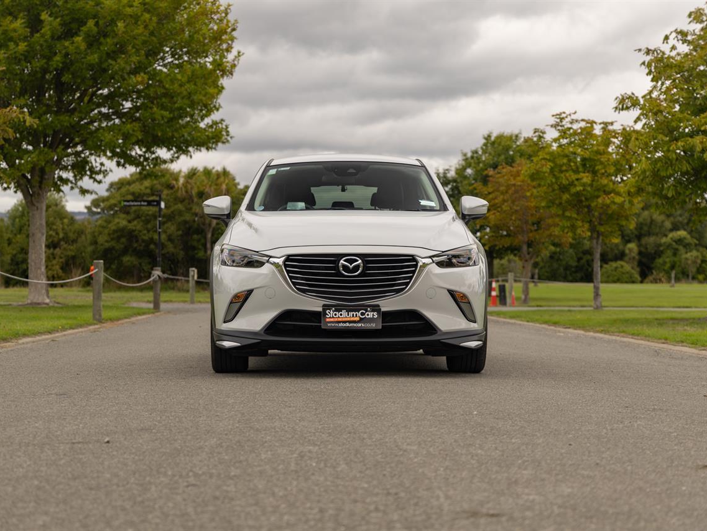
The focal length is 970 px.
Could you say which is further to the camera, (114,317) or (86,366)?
(114,317)

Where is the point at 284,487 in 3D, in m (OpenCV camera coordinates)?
(-0.28, 0.89, 3.88)

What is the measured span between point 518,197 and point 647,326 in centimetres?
2323

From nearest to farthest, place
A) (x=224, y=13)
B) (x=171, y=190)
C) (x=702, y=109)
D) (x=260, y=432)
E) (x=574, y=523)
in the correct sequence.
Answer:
(x=574, y=523)
(x=260, y=432)
(x=702, y=109)
(x=224, y=13)
(x=171, y=190)

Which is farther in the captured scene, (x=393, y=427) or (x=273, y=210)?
(x=273, y=210)

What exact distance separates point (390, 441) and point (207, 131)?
71.7 ft

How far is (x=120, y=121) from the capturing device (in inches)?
978

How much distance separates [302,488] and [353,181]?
5.66 meters

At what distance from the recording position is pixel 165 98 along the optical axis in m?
24.1

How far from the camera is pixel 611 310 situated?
26126 mm

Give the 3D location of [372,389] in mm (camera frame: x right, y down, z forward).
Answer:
(138, 885, 6919)

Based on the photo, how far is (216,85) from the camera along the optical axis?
1012 inches

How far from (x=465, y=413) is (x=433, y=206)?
3442 mm

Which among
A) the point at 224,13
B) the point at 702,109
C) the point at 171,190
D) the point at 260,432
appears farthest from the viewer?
the point at 171,190

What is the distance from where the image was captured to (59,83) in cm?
2387

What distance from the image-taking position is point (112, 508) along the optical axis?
358 cm

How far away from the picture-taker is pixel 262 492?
3806 mm

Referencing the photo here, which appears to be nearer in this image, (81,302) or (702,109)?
(702,109)

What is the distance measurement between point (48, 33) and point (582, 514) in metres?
20.9

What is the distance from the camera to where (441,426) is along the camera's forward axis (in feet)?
17.5

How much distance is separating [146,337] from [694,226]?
1176cm

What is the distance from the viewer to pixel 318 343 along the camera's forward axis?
297 inches

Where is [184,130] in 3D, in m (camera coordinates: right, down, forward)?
(-4.35, -3.47, 24.81)
